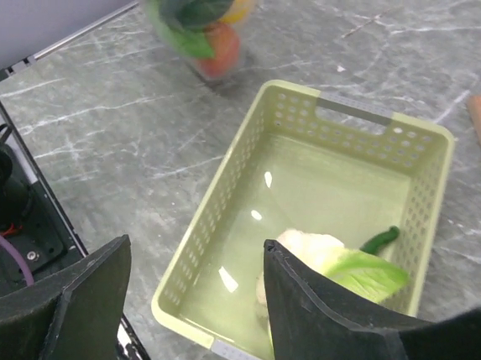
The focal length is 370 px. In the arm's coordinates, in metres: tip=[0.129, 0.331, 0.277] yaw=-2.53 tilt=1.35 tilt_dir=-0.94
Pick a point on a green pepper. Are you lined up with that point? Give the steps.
Green pepper: pixel (376, 243)
Spot straight below the gripper: (232, 333)
Offset right in the picture ≈ 0.160 m
Offset up in the picture ≈ 0.087 m
Picture right, in the arm's axes = (cos(yaw), sin(yaw)) = (cos(-2.53), sin(-2.53)) = (-0.819, -0.574)
Picture up, in the arm's axes = (-sin(yaw), cos(yaw)) = (0.574, -0.819)
Move = offset right × picture right + offset up × picture up = 0.160 × (-0.819, -0.574) + 0.087 × (0.574, -0.819) = (-0.081, -0.163) m
Goal = tip + move = (0.129, 0.331) + (-0.081, -0.163) = (0.048, 0.168) m
Distance to move = √((-0.081)² + (-0.163)²) = 0.182 m
Lined up (within 0.02 m)? 0.182 ≥ 0.02, so no
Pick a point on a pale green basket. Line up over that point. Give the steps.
Pale green basket: pixel (358, 180)
Spot straight below the gripper: (232, 333)
Offset right in the picture ≈ 0.161 m
Offset up in the picture ≈ 0.176 m
Picture right, in the arm's axes = (cos(yaw), sin(yaw)) = (cos(-2.53), sin(-2.53)) = (-0.819, -0.574)
Picture up, in the arm's axes = (-sin(yaw), cos(yaw)) = (0.574, -0.819)
Move = offset right × picture right + offset up × picture up = 0.161 × (-0.819, -0.574) + 0.176 × (0.574, -0.819) = (-0.031, -0.237) m
Goal = tip + move = (0.129, 0.331) + (-0.031, -0.237) = (0.098, 0.094) m
Distance to move = √((-0.031)² + (-0.237)²) = 0.239 m
Already lined up (within 0.02 m)? 0.239 ≥ 0.02, so no
